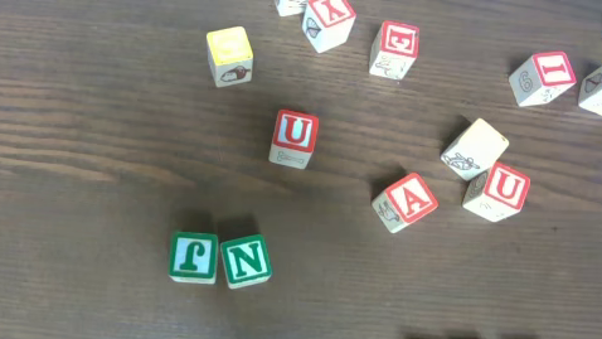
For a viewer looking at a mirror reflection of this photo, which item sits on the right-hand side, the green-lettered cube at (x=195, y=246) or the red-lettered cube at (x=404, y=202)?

the green-lettered cube

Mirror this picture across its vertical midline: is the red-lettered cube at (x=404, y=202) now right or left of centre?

left

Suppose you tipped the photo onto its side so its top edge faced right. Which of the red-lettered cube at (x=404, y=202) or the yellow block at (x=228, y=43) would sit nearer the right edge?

the yellow block

